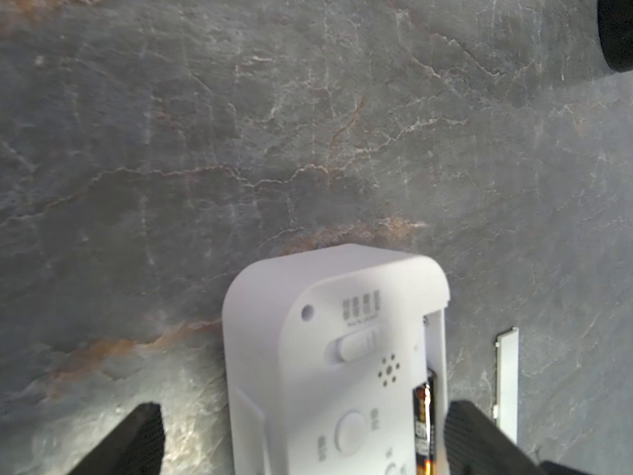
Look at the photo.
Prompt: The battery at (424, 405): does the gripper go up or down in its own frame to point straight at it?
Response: It's down in the gripper's frame.

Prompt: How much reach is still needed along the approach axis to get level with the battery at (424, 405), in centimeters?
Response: About 2.2cm.

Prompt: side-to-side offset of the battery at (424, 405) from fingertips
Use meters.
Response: Just about 0.045m to the right.

